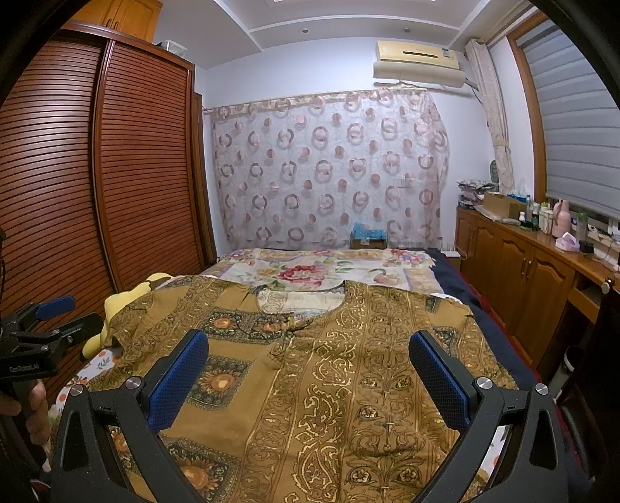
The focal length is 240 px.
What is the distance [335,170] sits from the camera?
1.999 m

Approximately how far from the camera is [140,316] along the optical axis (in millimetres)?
377

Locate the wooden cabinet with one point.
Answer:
(519, 271)

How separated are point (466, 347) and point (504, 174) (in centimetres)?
197.5

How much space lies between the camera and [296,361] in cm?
29.8

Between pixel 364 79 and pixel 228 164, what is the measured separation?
1.536 m

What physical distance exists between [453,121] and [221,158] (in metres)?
2.276

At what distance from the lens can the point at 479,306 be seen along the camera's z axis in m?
0.797

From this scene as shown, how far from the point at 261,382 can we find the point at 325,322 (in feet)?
0.500

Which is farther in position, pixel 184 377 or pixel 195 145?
pixel 195 145

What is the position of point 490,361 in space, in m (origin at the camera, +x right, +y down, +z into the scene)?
(0.248, 0.132, 0.234)

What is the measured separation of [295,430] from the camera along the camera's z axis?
20.3 centimetres

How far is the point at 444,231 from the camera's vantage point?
1.973 metres

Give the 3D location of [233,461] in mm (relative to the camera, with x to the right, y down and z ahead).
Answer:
(-74, 197, 169)

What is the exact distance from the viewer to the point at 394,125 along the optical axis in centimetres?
174.9

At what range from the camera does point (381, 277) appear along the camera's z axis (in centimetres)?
115.0

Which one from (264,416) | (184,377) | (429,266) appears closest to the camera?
(184,377)

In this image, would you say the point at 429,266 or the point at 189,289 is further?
the point at 429,266
